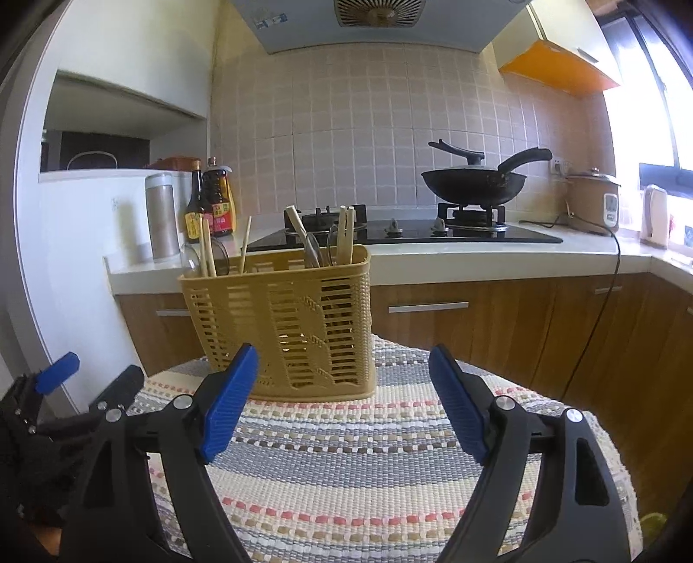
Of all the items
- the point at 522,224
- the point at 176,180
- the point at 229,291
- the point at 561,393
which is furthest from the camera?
the point at 522,224

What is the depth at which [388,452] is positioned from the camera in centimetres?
19.0

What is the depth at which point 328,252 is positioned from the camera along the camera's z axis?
0.878ft

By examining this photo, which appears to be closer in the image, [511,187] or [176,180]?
[511,187]

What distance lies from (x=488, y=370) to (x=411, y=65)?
1.07 meters

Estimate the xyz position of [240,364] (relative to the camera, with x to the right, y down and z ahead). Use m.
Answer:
(-0.042, 0.033, 0.097)

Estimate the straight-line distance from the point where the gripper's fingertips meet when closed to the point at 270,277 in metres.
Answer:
0.11

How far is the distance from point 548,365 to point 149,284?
3.004 feet

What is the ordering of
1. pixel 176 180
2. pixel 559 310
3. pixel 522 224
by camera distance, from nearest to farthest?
1. pixel 559 310
2. pixel 176 180
3. pixel 522 224

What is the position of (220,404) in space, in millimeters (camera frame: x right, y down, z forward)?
(-41, 40, 74)

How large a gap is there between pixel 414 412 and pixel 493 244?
1.231ft

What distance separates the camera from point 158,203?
1.513 feet

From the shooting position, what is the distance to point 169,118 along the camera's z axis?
0.70 metres

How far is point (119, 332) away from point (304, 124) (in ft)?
2.97

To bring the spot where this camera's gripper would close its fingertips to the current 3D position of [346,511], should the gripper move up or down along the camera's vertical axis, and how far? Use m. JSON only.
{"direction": "down", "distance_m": 0.129}

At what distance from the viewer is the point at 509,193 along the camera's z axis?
56.6 cm

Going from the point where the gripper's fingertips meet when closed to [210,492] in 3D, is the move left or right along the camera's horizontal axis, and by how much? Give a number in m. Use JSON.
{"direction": "left", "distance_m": 0.033}

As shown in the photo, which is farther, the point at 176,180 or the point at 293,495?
the point at 176,180

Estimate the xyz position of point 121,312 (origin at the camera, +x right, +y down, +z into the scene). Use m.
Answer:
(-0.548, 0.075, 0.476)

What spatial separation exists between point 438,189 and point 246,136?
74.7cm

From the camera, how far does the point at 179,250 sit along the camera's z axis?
53.6cm

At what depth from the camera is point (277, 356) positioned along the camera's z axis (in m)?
0.24

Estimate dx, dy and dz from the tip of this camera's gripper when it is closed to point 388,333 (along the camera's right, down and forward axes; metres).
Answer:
(0.073, 0.054, 0.331)

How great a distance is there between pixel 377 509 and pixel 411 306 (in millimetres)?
331

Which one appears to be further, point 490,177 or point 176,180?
point 176,180

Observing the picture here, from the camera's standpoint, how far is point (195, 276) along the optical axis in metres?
0.25

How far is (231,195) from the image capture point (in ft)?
3.01
